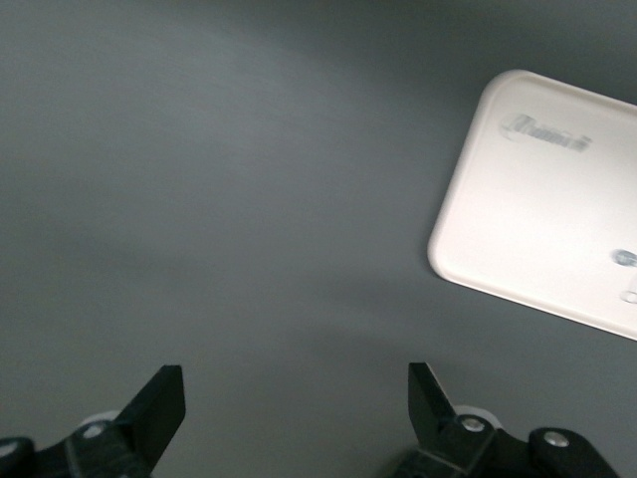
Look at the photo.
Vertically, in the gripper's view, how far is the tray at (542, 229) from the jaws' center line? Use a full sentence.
In the tool frame, the up-or-down offset from the tool line to the tray at (542, 229) is 55 millimeters up.
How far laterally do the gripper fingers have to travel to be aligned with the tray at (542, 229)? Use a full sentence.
The side offset from the fingertips to the tray at (542, 229) works out to 247 millimeters right.
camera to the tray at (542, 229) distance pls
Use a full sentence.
The tray at (542, 229) is at a depth of 410 millimeters.
